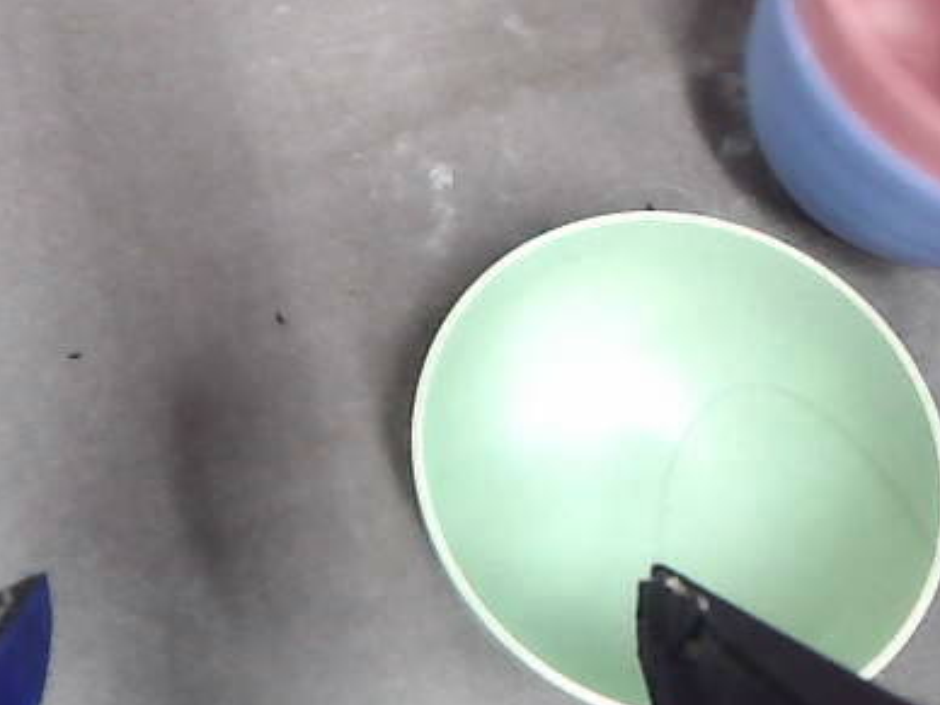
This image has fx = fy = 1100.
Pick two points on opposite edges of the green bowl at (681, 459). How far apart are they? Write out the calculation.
True size ≈ 14.8 cm
Opposite edges: (423, 520), (930, 400)
Size in the image = √((930 - 423)² + (520 - 400)²) = 521 px
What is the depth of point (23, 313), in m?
0.401
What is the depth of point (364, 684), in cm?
10.5
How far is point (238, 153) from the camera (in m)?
0.427
